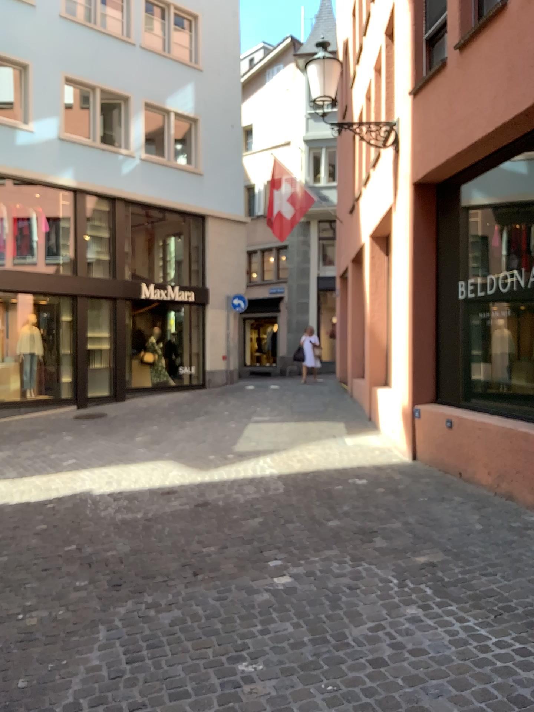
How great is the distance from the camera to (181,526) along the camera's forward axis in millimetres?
4934

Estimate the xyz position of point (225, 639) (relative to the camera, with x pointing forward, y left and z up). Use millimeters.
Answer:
(2965, 213, -1419)

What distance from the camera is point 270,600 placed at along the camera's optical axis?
3.38 meters

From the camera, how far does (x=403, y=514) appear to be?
15.8 ft

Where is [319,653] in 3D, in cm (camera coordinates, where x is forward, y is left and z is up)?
(277, -24, -139)

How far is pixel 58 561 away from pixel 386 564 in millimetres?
2315

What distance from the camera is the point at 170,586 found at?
3.69m

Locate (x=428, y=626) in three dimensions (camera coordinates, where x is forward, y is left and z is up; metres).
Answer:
(2.98, -0.80, -1.36)

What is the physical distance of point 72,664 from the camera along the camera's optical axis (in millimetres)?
2852

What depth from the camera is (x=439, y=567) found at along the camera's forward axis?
371 centimetres

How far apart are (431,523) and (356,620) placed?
169 centimetres

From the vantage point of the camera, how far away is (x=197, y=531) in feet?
15.6

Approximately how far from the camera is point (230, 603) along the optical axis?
3.38m

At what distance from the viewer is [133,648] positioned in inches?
117
